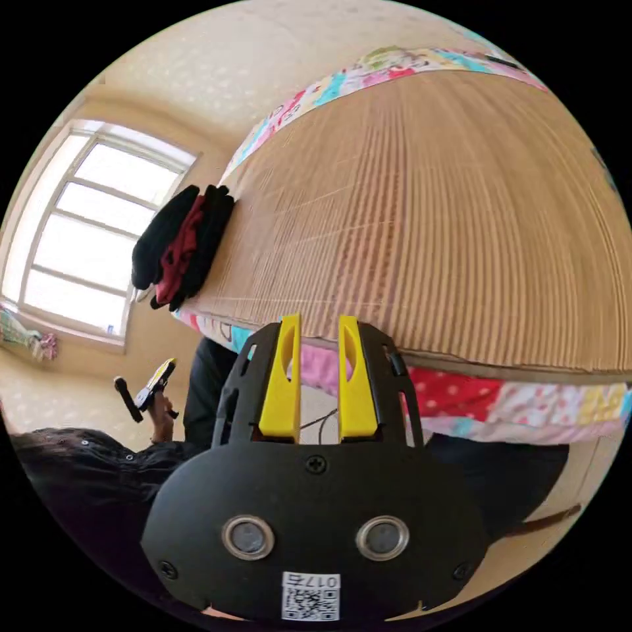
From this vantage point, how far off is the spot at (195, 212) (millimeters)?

435 millimeters

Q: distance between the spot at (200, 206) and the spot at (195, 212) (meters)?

0.027 meters

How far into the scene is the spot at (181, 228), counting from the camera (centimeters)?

41.1 centimeters

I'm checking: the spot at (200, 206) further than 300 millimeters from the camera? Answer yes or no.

yes

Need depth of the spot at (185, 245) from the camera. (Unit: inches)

17.1 inches

